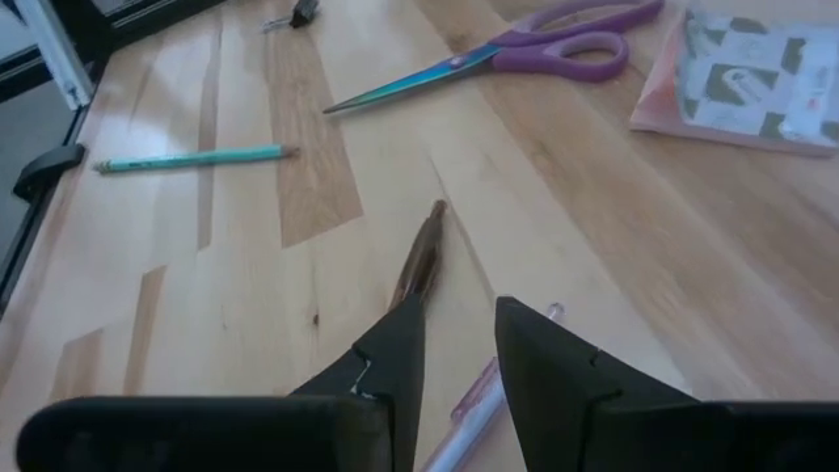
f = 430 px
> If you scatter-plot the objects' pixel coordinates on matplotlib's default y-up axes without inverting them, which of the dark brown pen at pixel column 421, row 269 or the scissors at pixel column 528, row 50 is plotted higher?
the dark brown pen
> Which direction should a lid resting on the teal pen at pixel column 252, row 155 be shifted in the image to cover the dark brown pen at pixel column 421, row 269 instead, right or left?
right
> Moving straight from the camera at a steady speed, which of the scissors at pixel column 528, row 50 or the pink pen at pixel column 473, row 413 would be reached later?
the scissors
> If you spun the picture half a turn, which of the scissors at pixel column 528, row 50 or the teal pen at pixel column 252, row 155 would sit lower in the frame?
the scissors
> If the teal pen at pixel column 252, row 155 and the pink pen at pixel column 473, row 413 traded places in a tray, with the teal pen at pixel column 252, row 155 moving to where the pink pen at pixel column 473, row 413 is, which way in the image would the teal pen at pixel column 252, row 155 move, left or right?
right
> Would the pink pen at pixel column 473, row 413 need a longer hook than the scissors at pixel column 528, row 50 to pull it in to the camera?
no
